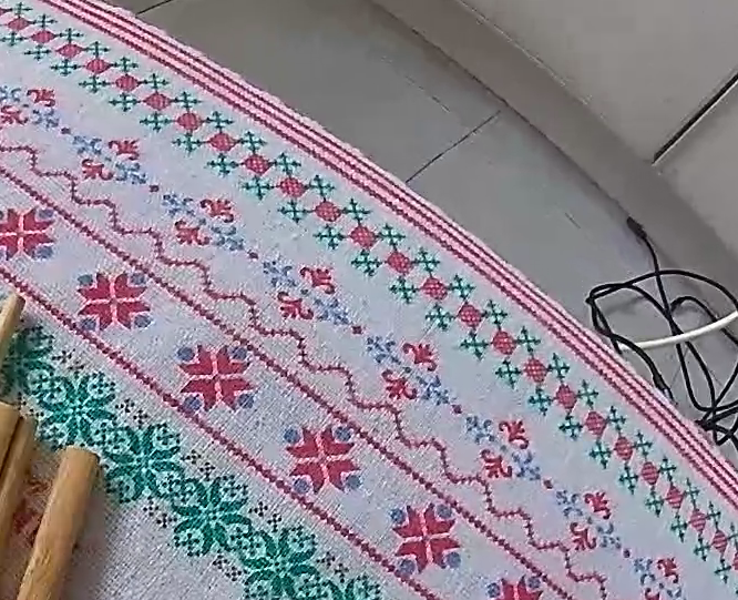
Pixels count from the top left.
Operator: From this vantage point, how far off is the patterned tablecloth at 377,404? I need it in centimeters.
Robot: 15.4 cm
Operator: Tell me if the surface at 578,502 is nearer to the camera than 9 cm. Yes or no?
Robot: no
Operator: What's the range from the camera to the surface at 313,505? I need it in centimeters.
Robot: 13.7 cm
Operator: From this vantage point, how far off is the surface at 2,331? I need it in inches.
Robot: 5.0 in
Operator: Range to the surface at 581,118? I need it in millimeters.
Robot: 634 mm
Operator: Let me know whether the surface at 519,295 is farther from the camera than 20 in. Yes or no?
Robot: no
